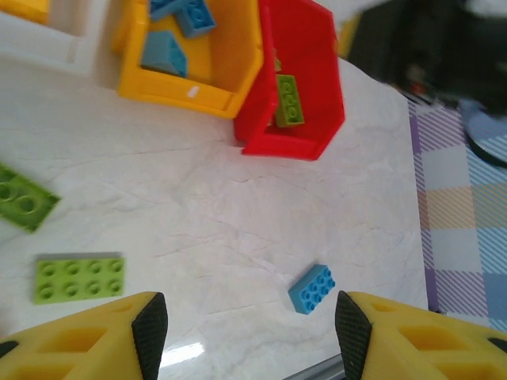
Operator: In the photo, does the orange-yellow bin near <224, 58> need to be moved right or left to come in line with the stationary gripper?
Robot: right
Operator: Judging by the image, which way, down or up, should the small light blue brick near <309, 292> go to reach the orange-yellow bin near <224, 58>?
Robot: up
Operator: If you had to move the small light blue brick near <309, 292> by hand to line it up with the gripper, which sideways direction in the image would you move it?
Robot: left
